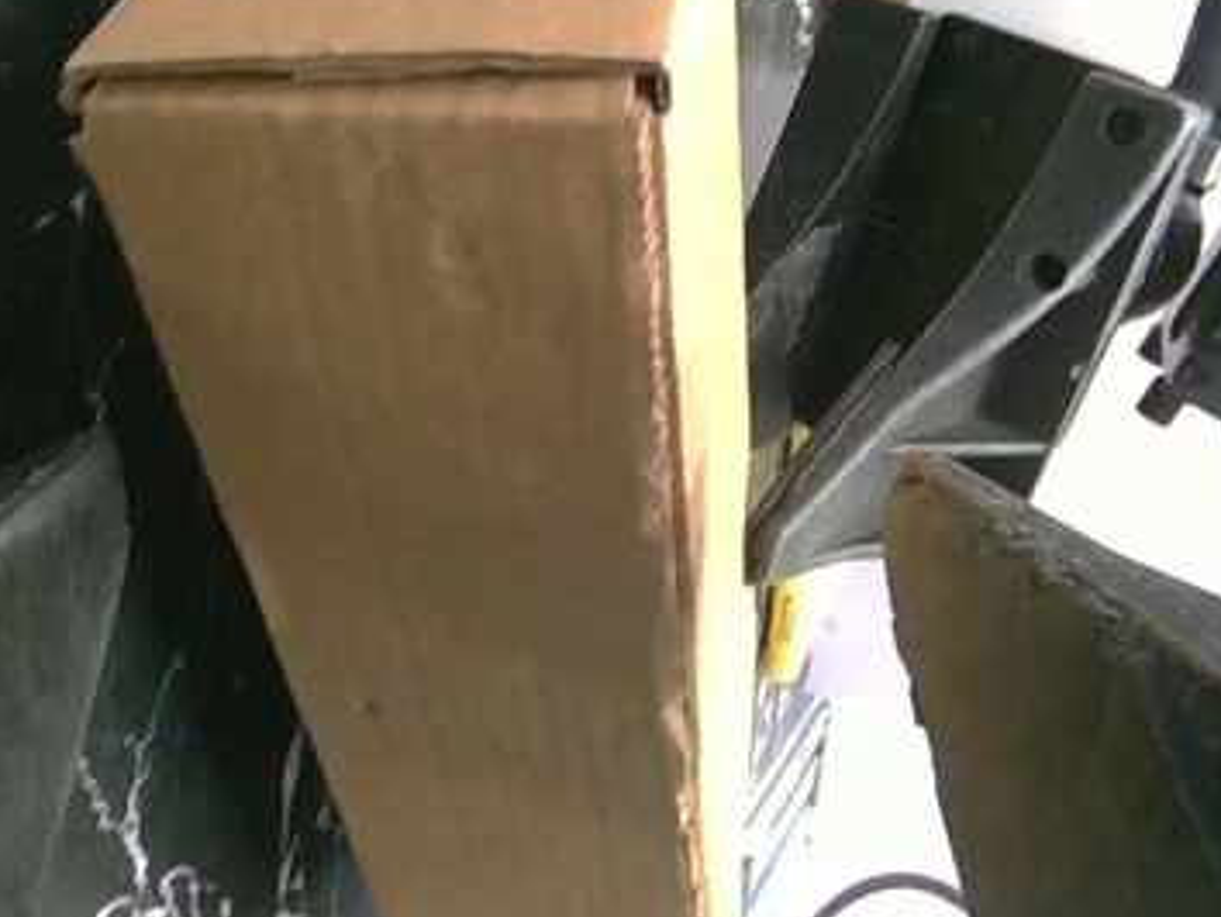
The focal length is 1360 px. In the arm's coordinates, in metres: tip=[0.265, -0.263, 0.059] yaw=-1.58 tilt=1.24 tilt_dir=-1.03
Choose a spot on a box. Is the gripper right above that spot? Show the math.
Box: at (412, 101)
Where the gripper would land: (162, 399)
Error right in the image ~ -0.031 m (as if seen from straight overhead; perspective puts the point's pixel right of the landing spot)
Error up in the image ~ 0.047 m
Image right, in the arm's axes = (cos(yaw), sin(yaw)) = (cos(-1.58), sin(-1.58)) = (-0.009, -1.000)
Image up, in the arm's axes = (-sin(yaw), cos(yaw)) = (1.000, -0.009)
Move = error right * image right + error up * image up = -0.031 * (-0.009, -1.000) + 0.047 * (1.000, -0.009) = (0.047, 0.031) m
Target = tip + move = (0.265, -0.263) + (0.047, 0.031) = (0.312, -0.232) m
Distance to move = sqrt(0.047**2 + 0.031**2) = 0.056 m
Lined up (within 0.02 m)? 0.056 >= 0.02, so no
